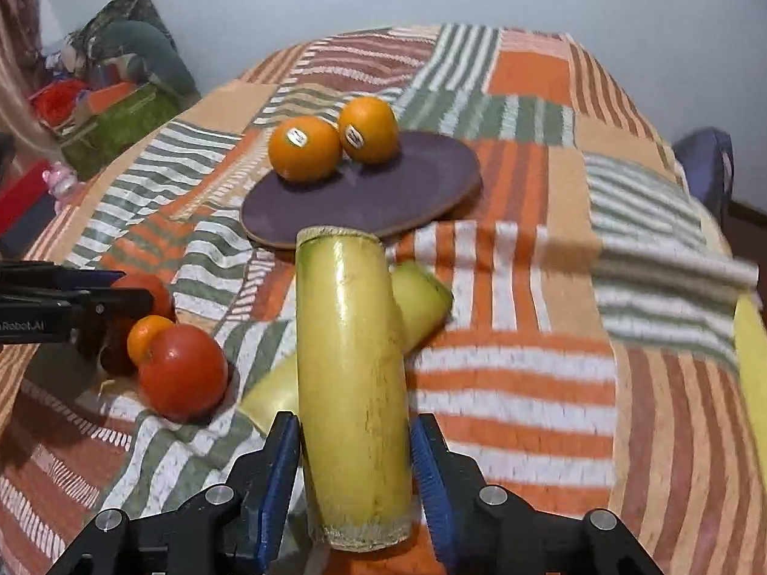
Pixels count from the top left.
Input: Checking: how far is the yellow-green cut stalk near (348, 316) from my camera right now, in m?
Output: The depth is 0.113 m.
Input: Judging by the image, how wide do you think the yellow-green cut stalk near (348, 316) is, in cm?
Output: 3.4 cm, roughly.
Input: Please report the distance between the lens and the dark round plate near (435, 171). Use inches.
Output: 10.8 in.
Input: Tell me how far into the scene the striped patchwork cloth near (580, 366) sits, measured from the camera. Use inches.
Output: The striped patchwork cloth near (580, 366) sits about 6.0 in away.
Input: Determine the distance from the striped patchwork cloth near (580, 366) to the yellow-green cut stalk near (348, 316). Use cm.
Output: I'd say 11.6 cm.
